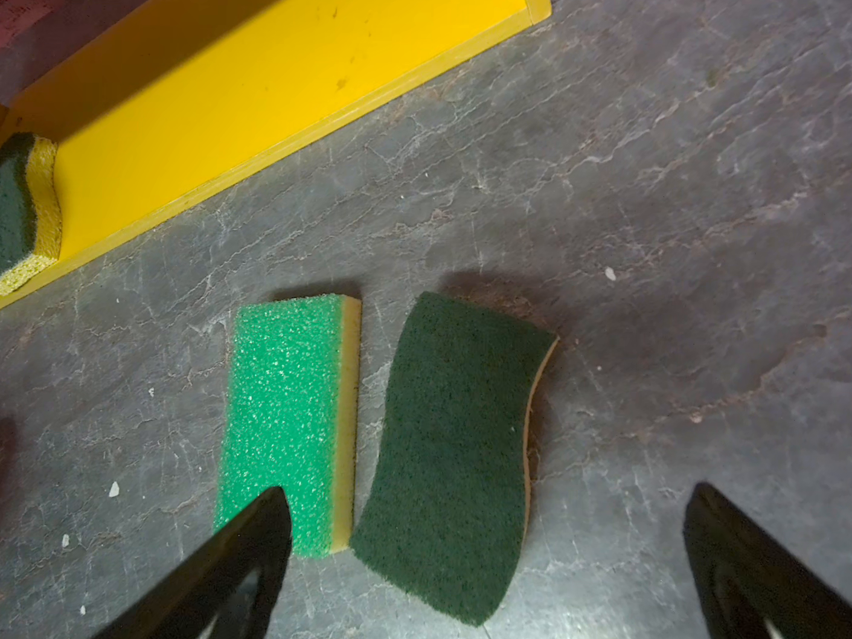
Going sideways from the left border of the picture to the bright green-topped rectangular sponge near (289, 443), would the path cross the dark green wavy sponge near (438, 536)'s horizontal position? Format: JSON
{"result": "no"}

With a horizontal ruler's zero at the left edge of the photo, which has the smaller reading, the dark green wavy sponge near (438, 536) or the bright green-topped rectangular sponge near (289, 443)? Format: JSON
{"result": "the bright green-topped rectangular sponge"}

